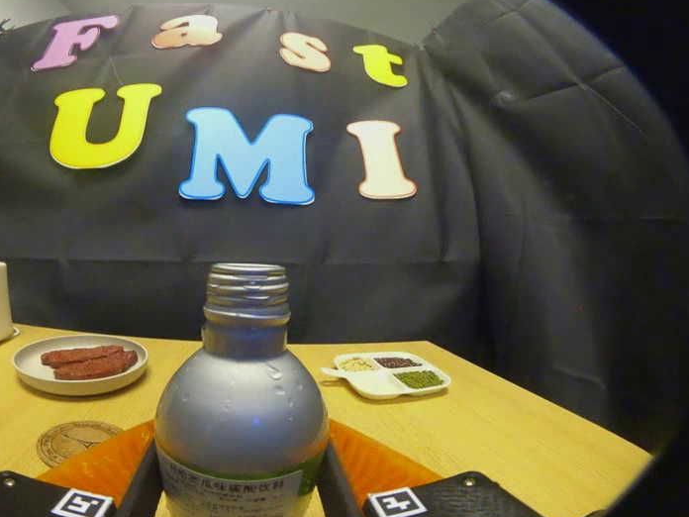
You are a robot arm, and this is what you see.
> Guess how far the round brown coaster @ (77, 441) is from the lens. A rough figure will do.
Roughly 15 centimeters.
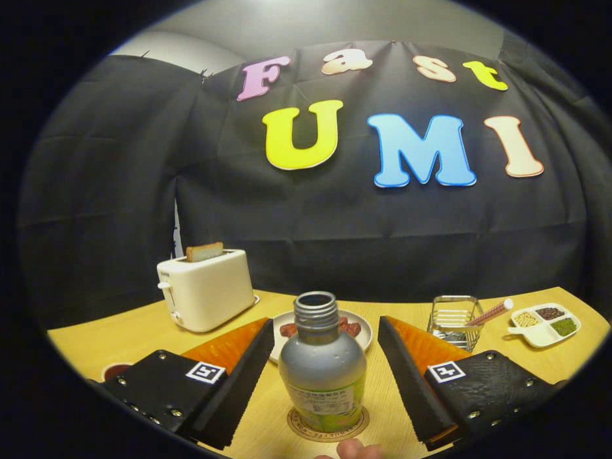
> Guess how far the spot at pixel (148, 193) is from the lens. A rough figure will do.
Roughly 77 centimeters.
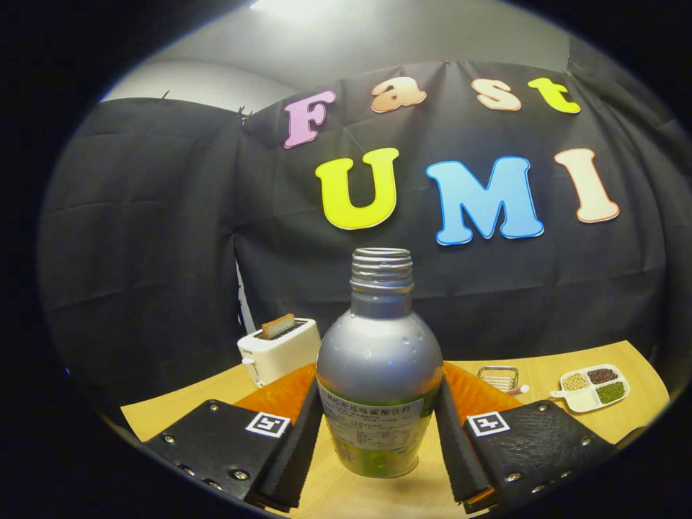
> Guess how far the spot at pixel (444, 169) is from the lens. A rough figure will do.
Roughly 61 centimeters.
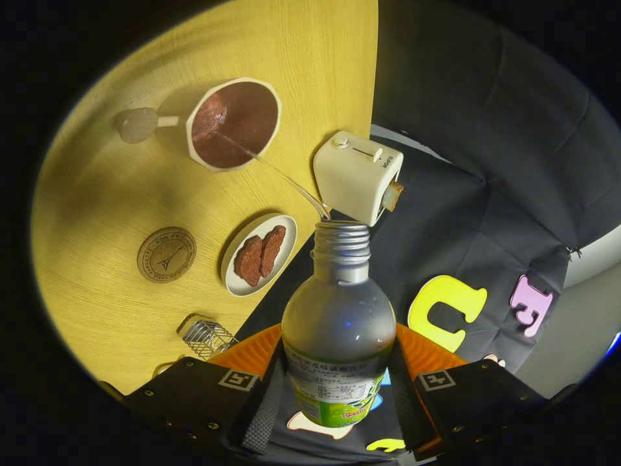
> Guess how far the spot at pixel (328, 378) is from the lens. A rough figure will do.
Roughly 8 centimeters.
